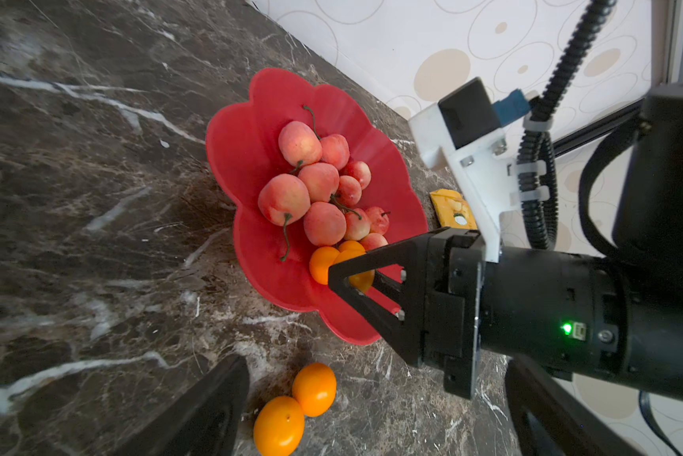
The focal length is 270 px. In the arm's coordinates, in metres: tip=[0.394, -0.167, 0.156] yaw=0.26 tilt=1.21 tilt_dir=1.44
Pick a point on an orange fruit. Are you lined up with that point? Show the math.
Orange fruit: at (314, 385)
Where the gripper would land if lowered straight down: (225, 386)
Error right in the picture ≈ 0.054 m
Error up in the picture ≈ 0.001 m
Picture right, in the arm's axes = (cos(yaw), sin(yaw)) = (cos(0.26), sin(0.26)) = (0.966, 0.257)
Picture up, in the arm's axes = (-sin(yaw), cos(yaw)) = (-0.257, 0.966)
Move = error right · picture right + error up · picture up = 0.054 · (0.966, 0.257) + 0.001 · (-0.257, 0.966) = (0.052, 0.015) m
Goal = tip + move = (0.394, -0.167) + (0.052, 0.015) = (0.446, -0.152) m
Length of the move = √(0.052² + 0.015²) = 0.054 m
Lined up (within 0.02 m)? 0.054 ≥ 0.02, so no
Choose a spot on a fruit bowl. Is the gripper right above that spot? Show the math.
Fruit bowl: at (246, 160)
Where the gripper would land if lowered straight down: (225, 386)
Error right in the picture ≈ -0.038 m (measured parallel to the ground, though from here the point appears right of the landing spot)
Error up in the picture ≈ 0.149 m
Picture right, in the arm's axes = (cos(yaw), sin(yaw)) = (cos(0.26), sin(0.26)) = (0.966, 0.257)
Picture up, in the arm's axes = (-sin(yaw), cos(yaw)) = (-0.257, 0.966)
Move = error right · picture right + error up · picture up = -0.038 · (0.966, 0.257) + 0.149 · (-0.257, 0.966) = (-0.075, 0.134) m
Goal = tip + move = (0.394, -0.167) + (-0.075, 0.134) = (0.319, -0.033) m
Length of the move = √((-0.075)² + 0.134²) = 0.154 m
Lined up (within 0.02 m)? 0.154 ≥ 0.02, so no
